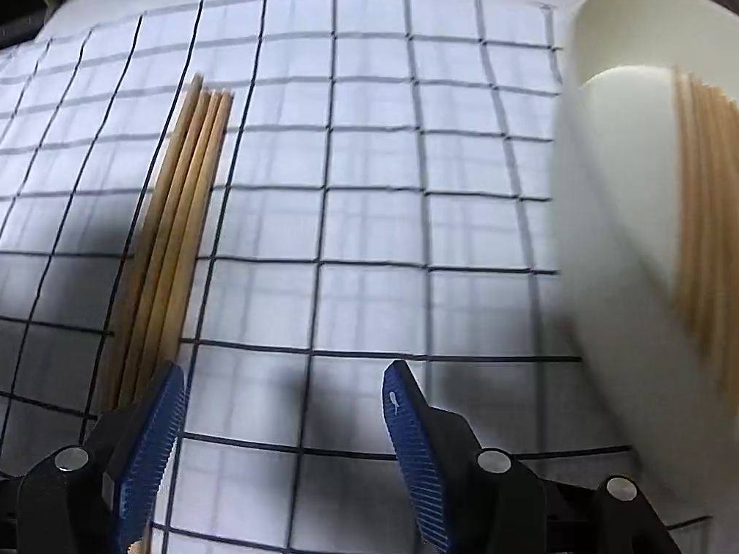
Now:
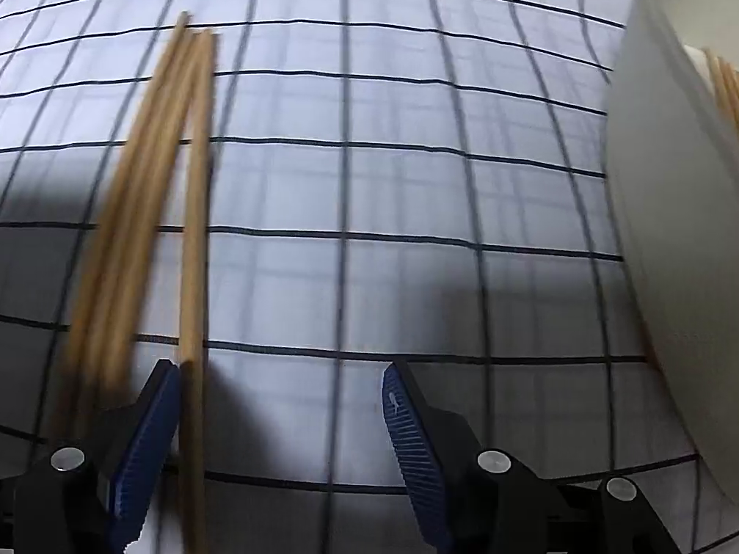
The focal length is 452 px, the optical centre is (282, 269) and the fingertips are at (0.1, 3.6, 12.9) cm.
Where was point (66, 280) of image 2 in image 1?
[111, 299]
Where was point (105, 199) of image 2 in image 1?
[140, 236]
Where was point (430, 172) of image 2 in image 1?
[392, 207]
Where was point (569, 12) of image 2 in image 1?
[538, 47]
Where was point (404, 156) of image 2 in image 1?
[372, 196]
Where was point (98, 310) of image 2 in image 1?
[132, 321]
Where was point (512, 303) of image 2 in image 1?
[454, 313]
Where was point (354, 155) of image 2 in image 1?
[331, 197]
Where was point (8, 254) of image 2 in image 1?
[65, 279]
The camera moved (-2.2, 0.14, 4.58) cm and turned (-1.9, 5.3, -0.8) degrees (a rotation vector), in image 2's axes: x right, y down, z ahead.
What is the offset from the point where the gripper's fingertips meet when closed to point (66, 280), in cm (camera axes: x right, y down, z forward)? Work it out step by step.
In image 1: (111, 299)
Lens distortion: too large to triangulate
Estimated depth ≈ 14.5 cm
Right of the camera ≈ -7.6 cm
Down from the camera ≈ 0.4 cm
From the fingertips = (right, down, depth) - fingertips = (-7.6, 0.4, 14.5) - (0.1, 3.6, 12.9) = (-7.7, -3.2, 1.6) cm
Is that point where the fingertips would close? no
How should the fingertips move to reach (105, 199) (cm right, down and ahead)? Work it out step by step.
In image 1: (140, 236)
Lens distortion: too large to triangulate
Estimated depth ≈ 15.7 cm
Right of the camera ≈ -6.6 cm
Down from the camera ≈ -2.6 cm
From the fingertips = (right, down, depth) - fingertips = (-6.6, -2.6, 15.7) - (0.1, 3.6, 12.9) = (-6.7, -6.2, 2.8) cm
Is that point where the fingertips would close? no
